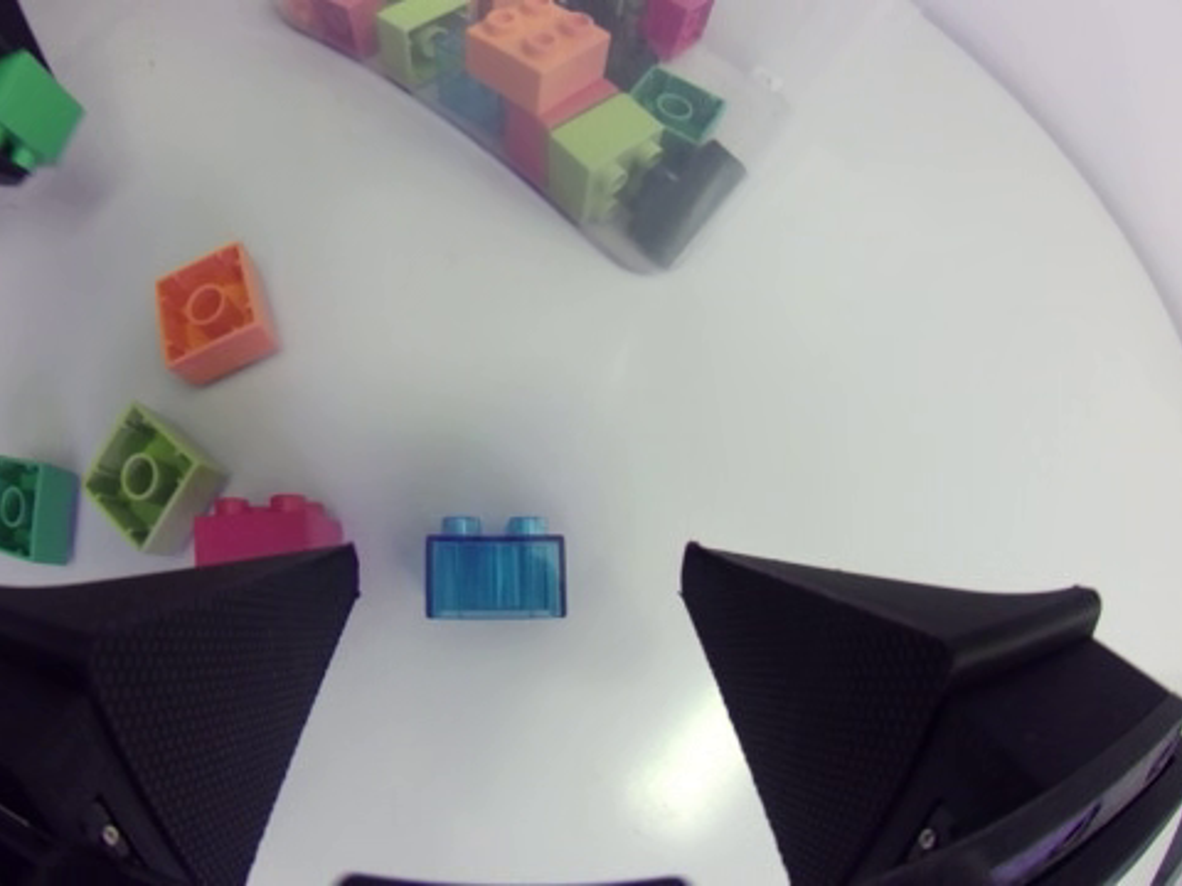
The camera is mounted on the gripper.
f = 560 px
Work out how long the translucent blue brick @ x=498, y=572 is. Use cm. Return JSON.
Answer:
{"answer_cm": 3.2}
what depth is the translucent blue brick @ x=498, y=572 at
Use cm. Return JSON.
Answer:
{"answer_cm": 12.2}
